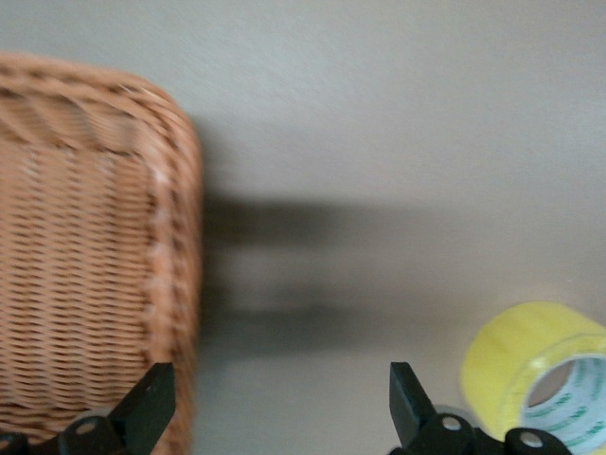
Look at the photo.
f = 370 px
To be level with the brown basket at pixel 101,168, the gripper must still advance 55 mm.
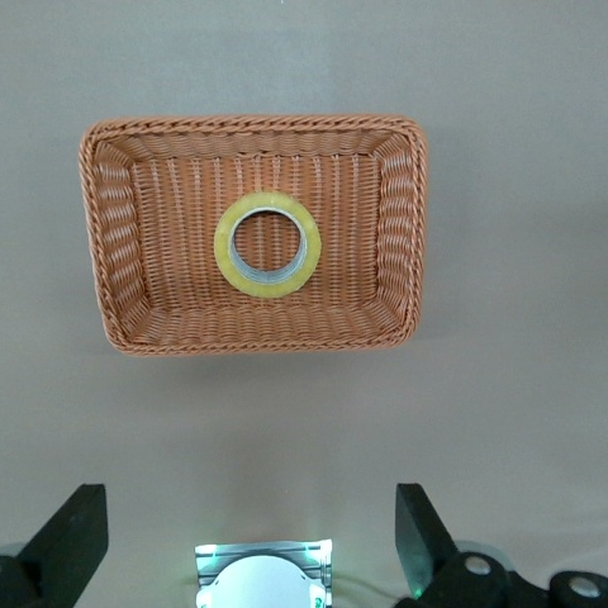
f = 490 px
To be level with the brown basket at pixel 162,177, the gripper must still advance 385 mm.
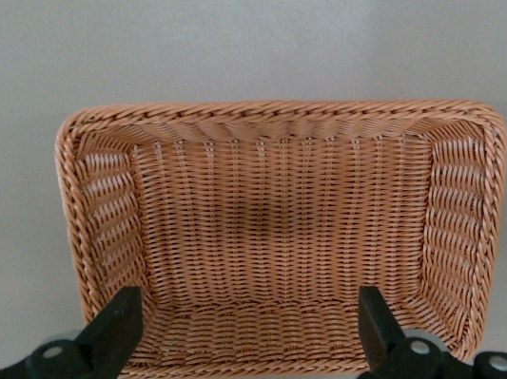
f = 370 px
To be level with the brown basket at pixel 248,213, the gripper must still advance 182 mm.
